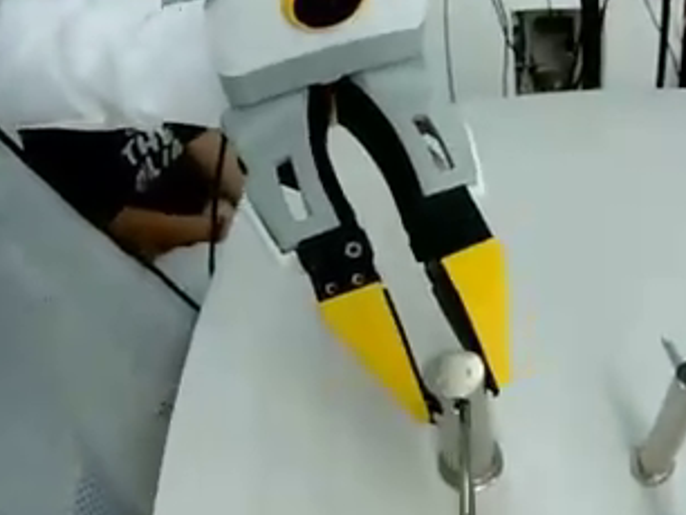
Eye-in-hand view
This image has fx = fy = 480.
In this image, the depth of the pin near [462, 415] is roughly 13.1 cm.
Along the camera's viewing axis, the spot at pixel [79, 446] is 21.7 cm out.
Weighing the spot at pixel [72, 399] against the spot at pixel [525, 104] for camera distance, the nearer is the spot at pixel [72, 399].
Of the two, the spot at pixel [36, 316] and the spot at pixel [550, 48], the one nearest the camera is the spot at pixel [36, 316].
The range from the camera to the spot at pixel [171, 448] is 22.6 cm.
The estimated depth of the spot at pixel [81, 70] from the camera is 23.9 cm.
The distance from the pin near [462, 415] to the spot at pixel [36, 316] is 22.9 cm.
